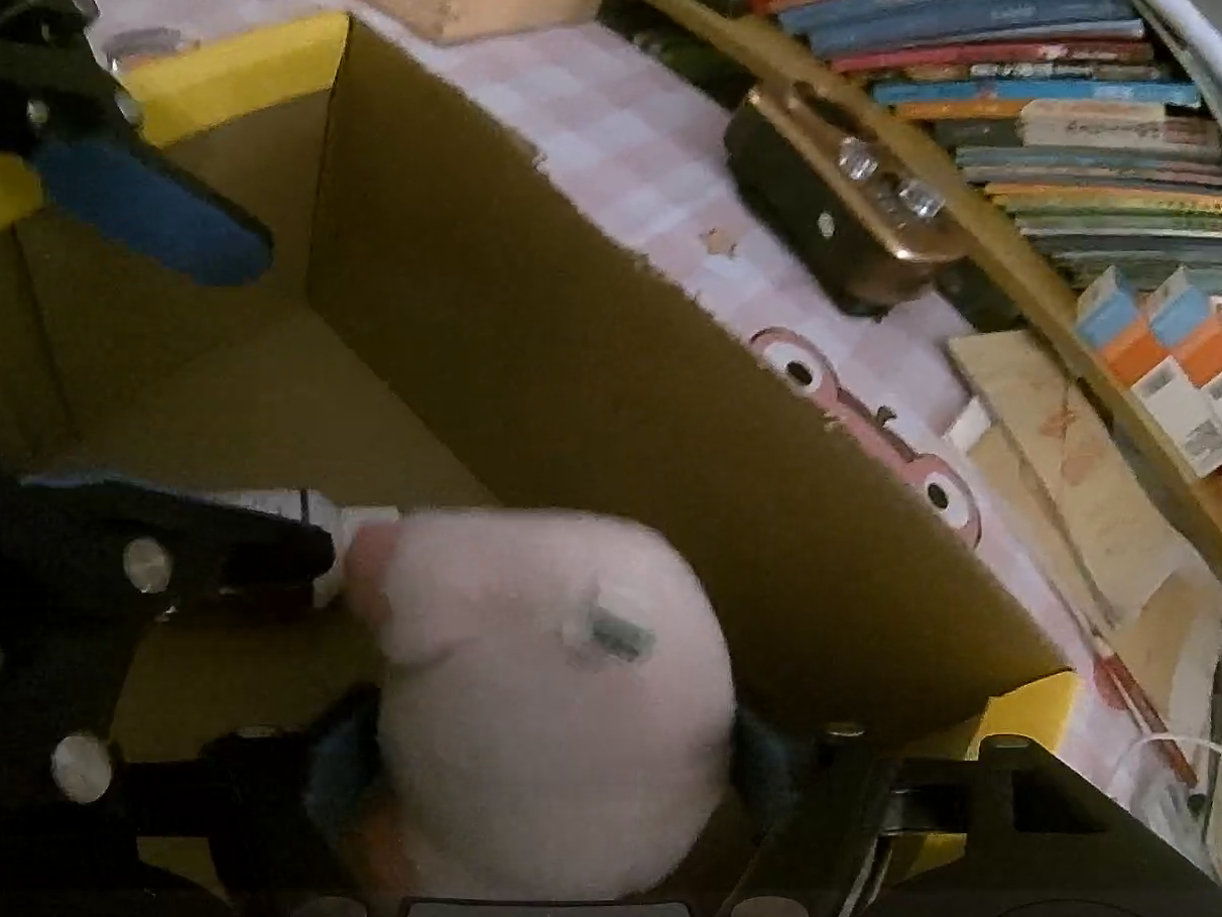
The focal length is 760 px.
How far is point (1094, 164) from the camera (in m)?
0.360
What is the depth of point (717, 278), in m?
0.338
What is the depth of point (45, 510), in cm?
6.4
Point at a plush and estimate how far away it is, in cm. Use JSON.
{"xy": [550, 703], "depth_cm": 9.2}
